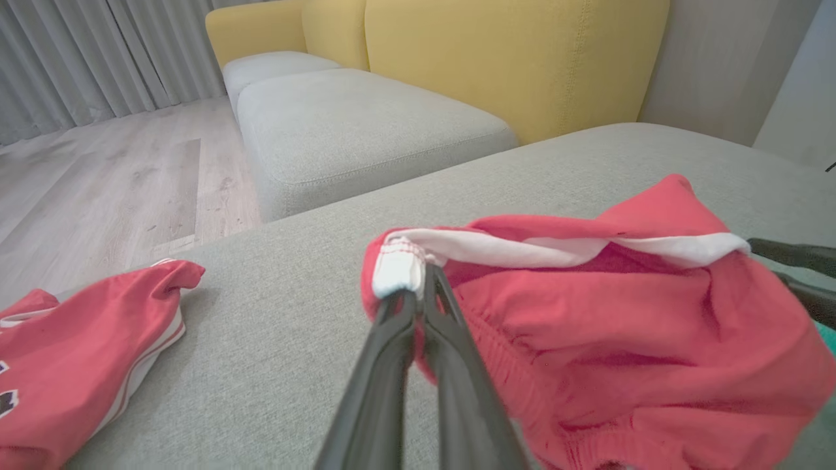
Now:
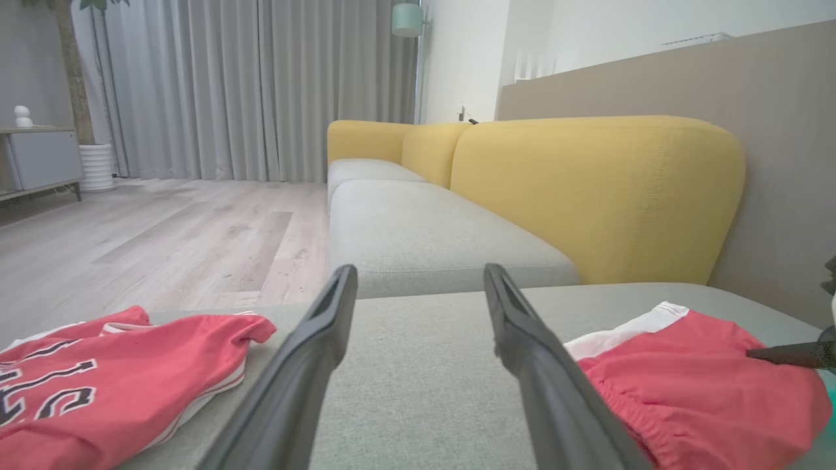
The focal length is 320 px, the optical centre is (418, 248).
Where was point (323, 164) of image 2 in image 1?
[216, 72]
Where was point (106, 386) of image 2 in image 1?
[27, 384]
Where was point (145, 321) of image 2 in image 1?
[53, 303]
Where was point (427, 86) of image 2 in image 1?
out of view
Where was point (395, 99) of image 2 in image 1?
out of view
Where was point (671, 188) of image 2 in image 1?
[599, 22]
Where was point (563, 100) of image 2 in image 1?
out of view
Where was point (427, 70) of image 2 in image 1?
out of view
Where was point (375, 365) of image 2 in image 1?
[325, 276]
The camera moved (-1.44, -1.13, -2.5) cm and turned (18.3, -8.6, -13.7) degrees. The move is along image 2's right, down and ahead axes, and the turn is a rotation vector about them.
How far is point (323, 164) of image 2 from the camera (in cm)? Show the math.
Match in image 1: (216, 72)
Lens distortion: small
Corrected for the turn = (216, 72) rotated by (-18.3, 8.6, 13.7) degrees = (324, 166)
Disparity in y = 166 - 164 = 2 px, too small to triangulate
Estimated depth ≈ 359.0 cm
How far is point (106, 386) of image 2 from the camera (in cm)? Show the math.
Match in image 1: (27, 384)
Lens distortion: too large to triangulate
Estimated depth ≈ 21.6 cm
